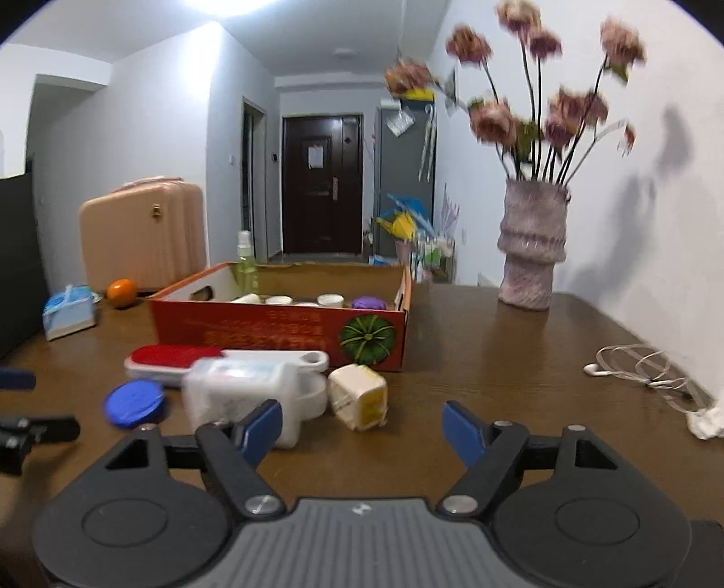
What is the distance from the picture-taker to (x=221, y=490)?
6.4 centimetres

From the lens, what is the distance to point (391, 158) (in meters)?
2.836

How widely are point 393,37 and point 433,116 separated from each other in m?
1.133

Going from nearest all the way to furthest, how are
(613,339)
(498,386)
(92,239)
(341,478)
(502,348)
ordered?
(341,478) < (498,386) < (502,348) < (613,339) < (92,239)

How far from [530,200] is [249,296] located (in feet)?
1.647

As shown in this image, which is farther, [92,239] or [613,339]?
[92,239]

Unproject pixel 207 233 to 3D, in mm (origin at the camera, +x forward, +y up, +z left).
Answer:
(2656, 805, 1370)

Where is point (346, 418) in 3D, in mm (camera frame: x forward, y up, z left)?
(280, -80, 14)

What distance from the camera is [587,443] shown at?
0.256 feet

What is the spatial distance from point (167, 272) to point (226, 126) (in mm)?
2913

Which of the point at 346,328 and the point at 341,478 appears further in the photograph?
the point at 346,328

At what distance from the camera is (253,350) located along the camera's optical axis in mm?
376

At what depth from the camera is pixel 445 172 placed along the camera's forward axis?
93.52 inches

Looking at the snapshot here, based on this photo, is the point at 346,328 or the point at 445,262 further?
the point at 445,262

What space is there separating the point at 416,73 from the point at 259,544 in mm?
546

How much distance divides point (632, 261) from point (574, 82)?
0.501 metres

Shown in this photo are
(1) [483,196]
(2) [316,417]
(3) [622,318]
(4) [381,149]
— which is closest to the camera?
(2) [316,417]

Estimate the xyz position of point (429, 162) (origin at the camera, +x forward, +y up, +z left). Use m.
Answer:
(2.824, 1.503, -0.611)

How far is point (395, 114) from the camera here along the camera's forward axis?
104.94 inches

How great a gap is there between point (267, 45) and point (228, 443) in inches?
163.02

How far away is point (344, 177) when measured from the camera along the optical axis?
4.543m

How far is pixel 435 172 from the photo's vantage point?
110.32 inches

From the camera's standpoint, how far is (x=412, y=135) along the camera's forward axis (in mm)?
2739
